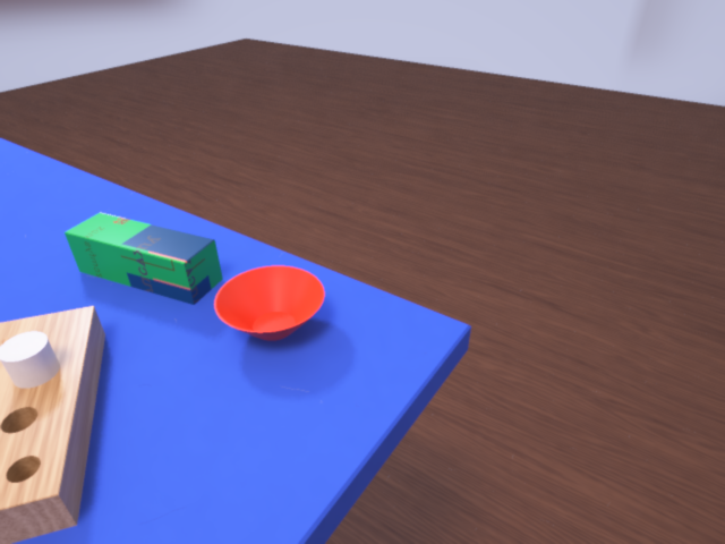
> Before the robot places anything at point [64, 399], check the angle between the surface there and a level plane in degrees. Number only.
0
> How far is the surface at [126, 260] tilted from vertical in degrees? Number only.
0
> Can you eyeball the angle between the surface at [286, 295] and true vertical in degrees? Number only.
41
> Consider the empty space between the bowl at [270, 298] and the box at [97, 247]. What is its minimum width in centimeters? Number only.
3.6
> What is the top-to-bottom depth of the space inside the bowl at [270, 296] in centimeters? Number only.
2.9
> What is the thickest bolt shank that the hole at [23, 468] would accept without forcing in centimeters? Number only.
1.6
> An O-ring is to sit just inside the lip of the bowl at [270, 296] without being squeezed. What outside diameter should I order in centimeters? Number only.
8.1
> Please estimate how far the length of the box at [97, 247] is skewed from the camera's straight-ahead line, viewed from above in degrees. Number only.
67
